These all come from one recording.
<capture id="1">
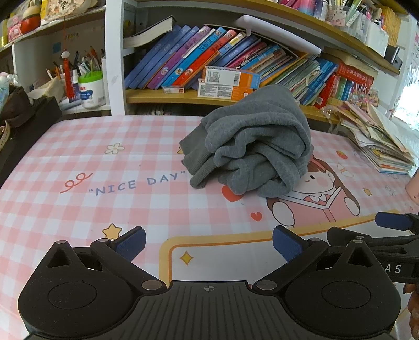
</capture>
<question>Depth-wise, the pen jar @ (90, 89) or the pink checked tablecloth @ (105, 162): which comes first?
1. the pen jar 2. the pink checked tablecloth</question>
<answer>2.</answer>
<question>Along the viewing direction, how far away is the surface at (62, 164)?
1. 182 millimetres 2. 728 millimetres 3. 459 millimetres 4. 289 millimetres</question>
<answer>4.</answer>
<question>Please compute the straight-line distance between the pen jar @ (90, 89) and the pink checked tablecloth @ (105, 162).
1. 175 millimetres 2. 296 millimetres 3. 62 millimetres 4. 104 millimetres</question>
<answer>2.</answer>
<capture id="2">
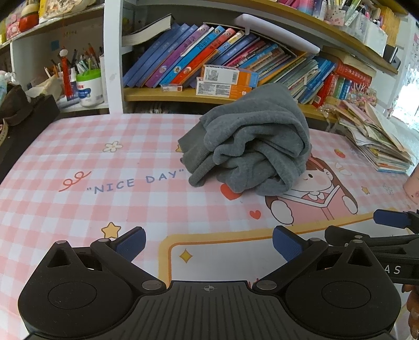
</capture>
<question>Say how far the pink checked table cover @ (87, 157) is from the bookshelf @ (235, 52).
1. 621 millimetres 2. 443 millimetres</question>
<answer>2.</answer>
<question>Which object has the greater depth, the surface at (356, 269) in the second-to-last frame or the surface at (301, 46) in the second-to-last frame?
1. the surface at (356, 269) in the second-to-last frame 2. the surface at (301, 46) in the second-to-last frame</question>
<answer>2.</answer>
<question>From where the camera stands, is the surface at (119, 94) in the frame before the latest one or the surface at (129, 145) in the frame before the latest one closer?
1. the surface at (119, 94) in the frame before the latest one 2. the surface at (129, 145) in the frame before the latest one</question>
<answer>2.</answer>
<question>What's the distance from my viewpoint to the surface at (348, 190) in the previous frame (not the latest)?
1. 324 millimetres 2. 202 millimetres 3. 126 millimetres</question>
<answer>1.</answer>
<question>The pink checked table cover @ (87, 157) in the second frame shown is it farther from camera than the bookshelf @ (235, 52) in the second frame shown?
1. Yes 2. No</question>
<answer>2.</answer>
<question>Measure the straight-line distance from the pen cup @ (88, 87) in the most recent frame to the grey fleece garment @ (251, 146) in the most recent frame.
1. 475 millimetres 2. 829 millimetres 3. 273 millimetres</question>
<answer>1.</answer>
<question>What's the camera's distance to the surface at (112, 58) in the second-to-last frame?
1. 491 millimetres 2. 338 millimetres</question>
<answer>2.</answer>
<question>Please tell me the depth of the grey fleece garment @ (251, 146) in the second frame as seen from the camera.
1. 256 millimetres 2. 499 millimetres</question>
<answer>1.</answer>
